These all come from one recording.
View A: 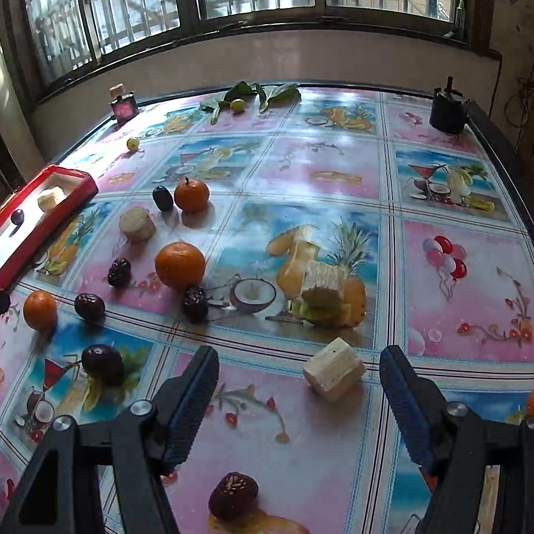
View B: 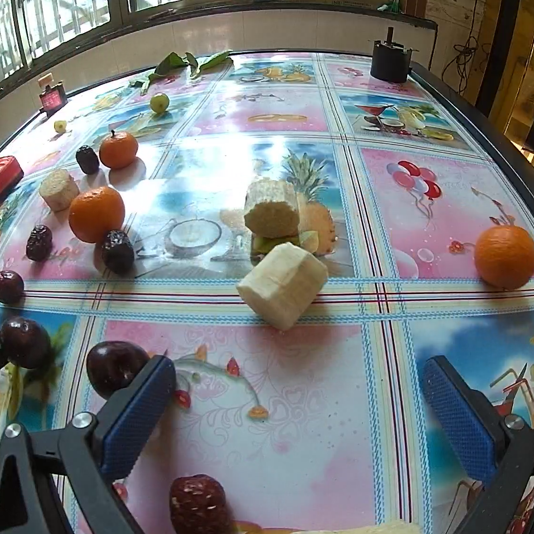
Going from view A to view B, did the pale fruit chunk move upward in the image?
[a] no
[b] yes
[b] yes
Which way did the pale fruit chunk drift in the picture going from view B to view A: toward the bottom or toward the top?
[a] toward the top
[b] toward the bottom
[b] toward the bottom
